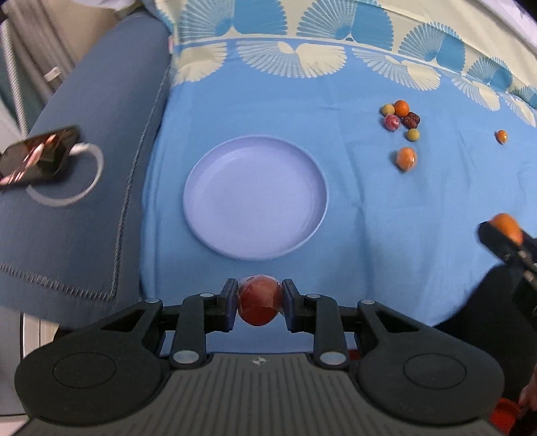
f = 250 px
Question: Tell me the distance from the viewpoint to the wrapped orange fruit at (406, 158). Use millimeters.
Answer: 358 millimeters

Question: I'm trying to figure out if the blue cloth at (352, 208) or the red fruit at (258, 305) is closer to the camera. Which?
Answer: the red fruit

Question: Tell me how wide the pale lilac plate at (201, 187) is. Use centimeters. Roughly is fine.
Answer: 20 centimeters

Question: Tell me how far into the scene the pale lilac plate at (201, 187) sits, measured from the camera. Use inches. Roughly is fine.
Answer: 14 inches

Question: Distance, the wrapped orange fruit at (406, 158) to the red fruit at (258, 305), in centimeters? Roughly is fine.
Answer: 37 centimeters

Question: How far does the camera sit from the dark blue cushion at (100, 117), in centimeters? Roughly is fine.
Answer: 27 centimeters

